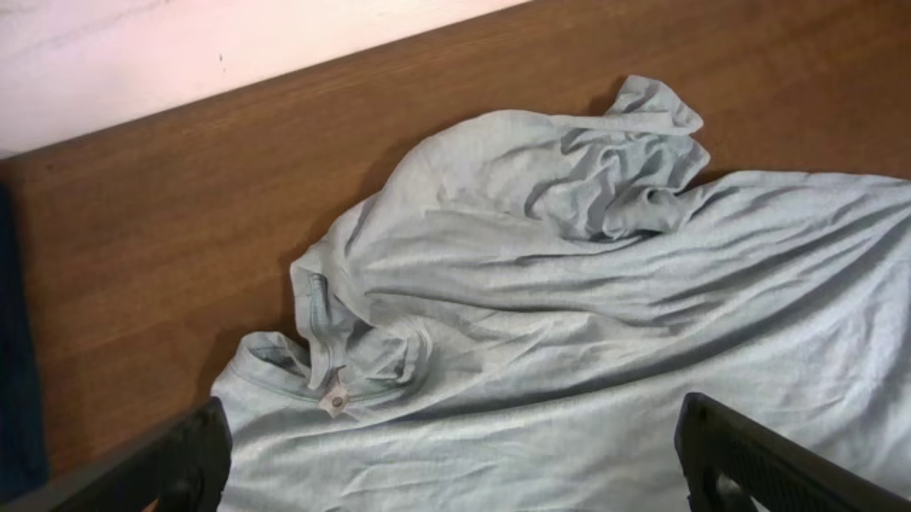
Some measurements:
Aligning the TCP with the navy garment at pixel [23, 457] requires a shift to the left.
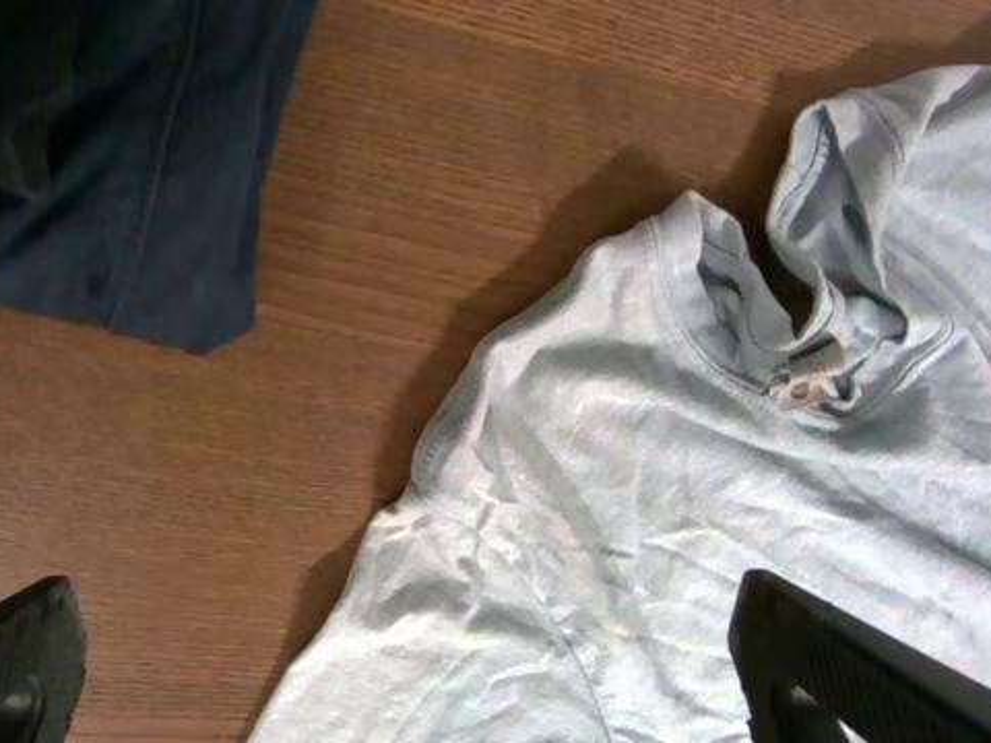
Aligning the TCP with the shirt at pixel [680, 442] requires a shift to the right.
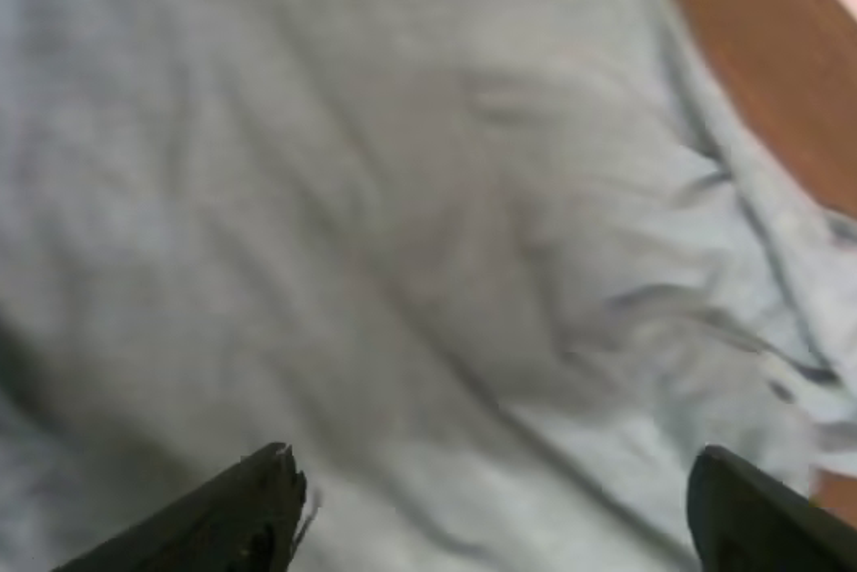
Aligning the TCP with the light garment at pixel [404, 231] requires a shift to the left.
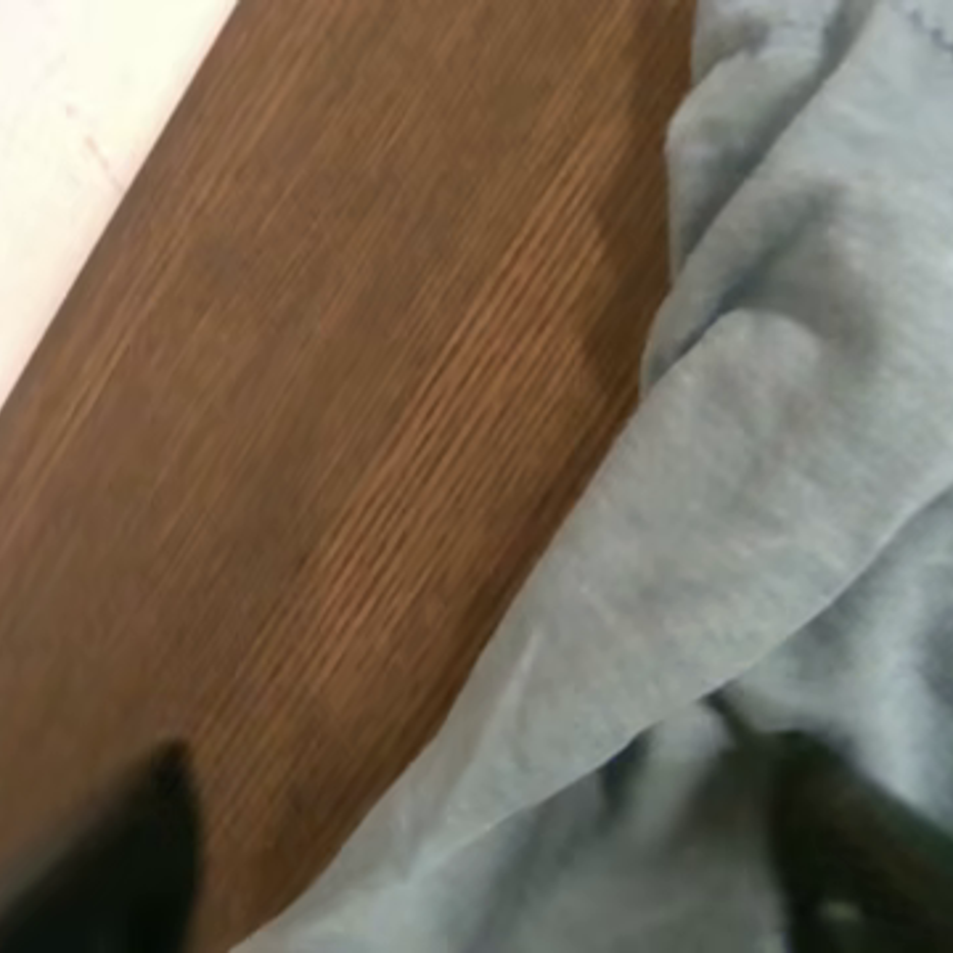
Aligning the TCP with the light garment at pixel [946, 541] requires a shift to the right.
